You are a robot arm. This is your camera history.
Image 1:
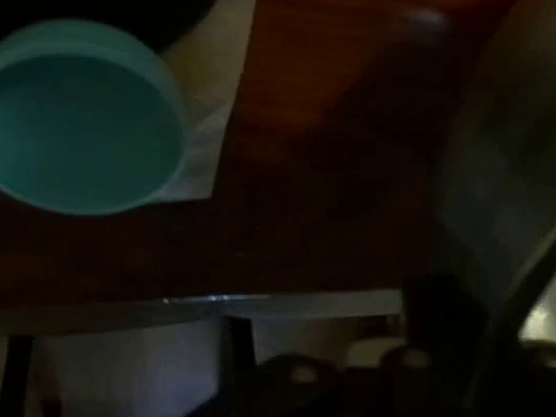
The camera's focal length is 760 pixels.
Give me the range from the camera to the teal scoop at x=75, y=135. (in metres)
0.251
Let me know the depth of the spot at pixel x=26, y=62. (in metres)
0.231
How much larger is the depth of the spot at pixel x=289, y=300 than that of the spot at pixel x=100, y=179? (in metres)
0.123
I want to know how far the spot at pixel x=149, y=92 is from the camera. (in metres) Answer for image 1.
0.242
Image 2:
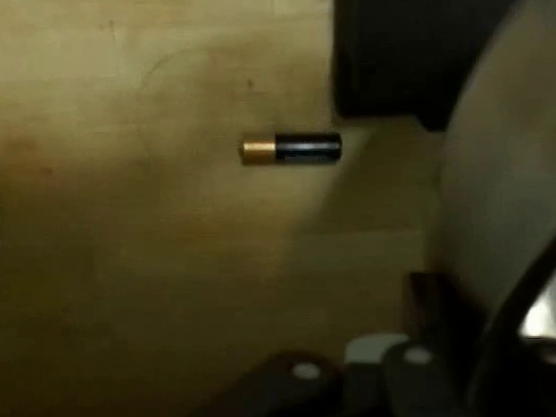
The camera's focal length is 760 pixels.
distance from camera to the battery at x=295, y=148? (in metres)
0.384
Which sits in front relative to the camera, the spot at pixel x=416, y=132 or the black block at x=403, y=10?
black block at x=403, y=10
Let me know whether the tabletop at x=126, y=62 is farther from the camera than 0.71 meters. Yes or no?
no
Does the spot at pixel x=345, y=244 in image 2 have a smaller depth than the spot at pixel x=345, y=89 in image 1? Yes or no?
no
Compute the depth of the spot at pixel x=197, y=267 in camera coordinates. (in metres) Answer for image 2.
0.424
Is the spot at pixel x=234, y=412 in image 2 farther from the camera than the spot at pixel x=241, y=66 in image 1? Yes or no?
no
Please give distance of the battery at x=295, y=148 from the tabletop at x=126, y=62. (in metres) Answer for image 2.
0.091
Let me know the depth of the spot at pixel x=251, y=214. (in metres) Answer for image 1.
0.342
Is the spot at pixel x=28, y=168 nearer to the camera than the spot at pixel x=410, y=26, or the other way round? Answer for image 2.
spot at pixel x=410, y=26
